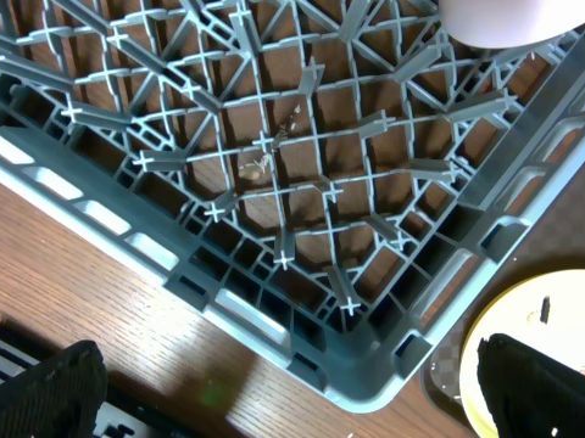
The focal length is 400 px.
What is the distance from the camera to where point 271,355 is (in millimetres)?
254

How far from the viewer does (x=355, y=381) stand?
0.279 meters

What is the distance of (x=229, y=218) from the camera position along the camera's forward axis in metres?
0.329

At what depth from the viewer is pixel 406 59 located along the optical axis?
0.991 feet

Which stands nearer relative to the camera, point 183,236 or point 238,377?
point 183,236

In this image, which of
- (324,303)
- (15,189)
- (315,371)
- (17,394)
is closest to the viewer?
(17,394)

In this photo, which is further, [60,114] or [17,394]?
[60,114]

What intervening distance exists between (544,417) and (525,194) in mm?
241

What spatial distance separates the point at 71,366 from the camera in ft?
0.272

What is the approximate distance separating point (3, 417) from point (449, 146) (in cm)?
33.1

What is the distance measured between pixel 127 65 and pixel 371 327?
0.944 feet

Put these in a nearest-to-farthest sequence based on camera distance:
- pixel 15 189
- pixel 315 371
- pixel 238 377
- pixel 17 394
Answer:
pixel 17 394 < pixel 15 189 < pixel 315 371 < pixel 238 377

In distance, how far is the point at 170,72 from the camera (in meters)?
0.309

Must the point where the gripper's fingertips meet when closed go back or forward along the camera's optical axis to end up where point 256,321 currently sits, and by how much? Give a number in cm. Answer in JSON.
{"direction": "forward", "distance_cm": 17.5}

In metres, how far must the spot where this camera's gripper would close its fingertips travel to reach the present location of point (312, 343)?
0.218

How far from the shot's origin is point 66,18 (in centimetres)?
30.6

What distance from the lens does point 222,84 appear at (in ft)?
1.040

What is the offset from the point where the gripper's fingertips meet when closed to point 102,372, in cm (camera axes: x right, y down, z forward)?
(-4.6, 0.5, 0.4)

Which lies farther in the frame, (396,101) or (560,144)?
(396,101)

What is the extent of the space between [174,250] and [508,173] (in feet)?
0.821

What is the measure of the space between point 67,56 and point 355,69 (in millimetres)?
231

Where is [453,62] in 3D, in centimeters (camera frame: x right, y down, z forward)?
(12.4, -12.0, 30.5)

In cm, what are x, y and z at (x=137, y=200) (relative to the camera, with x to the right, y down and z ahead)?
(-12.6, -1.5, 31.8)

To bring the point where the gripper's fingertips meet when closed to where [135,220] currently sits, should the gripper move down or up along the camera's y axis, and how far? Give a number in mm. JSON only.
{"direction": "up", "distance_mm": 33}

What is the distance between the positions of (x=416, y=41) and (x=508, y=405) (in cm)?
29.3

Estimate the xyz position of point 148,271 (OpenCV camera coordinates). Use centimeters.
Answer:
(-9.0, 3.3, 24.5)

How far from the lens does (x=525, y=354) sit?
0.079m
